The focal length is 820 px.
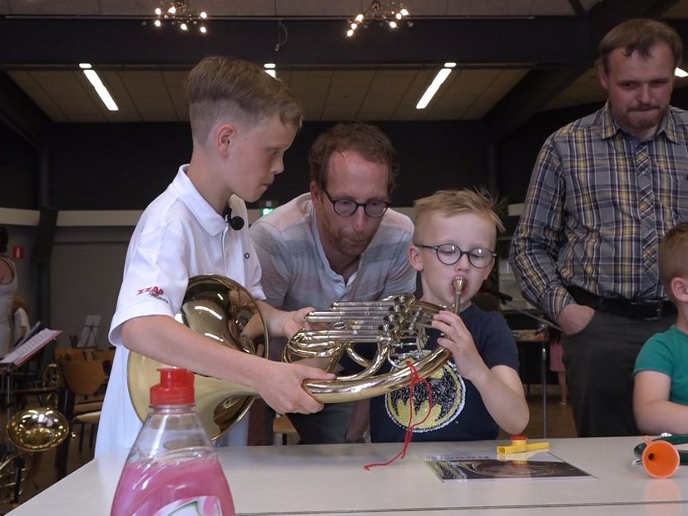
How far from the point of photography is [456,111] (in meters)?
14.5

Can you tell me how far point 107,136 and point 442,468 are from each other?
14.5m

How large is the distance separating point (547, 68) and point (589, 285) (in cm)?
811

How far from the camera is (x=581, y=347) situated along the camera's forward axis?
2504 mm

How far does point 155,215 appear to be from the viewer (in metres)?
1.71

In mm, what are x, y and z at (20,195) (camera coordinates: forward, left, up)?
(14653, 5838, 1133)

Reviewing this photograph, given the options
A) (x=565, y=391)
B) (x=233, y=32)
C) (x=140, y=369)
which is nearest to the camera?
(x=140, y=369)

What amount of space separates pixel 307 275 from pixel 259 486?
4.19 feet

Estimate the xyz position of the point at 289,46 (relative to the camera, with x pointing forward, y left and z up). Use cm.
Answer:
(935, 62, 243)

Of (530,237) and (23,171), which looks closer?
(530,237)

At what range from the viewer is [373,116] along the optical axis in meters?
14.6

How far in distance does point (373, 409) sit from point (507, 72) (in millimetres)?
10677

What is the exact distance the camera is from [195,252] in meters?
1.76

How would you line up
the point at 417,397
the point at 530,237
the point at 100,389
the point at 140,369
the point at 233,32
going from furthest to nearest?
the point at 233,32
the point at 100,389
the point at 530,237
the point at 417,397
the point at 140,369

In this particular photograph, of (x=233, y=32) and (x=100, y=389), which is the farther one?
(x=233, y=32)

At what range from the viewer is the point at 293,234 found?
250 centimetres

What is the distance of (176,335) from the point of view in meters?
1.46

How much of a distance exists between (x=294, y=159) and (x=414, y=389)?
13.0 metres

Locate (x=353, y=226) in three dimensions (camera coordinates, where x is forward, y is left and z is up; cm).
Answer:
(225, -3, 9)

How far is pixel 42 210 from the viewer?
14.7m

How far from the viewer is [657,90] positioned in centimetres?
242

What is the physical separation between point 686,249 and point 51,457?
612cm

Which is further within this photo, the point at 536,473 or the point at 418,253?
the point at 418,253
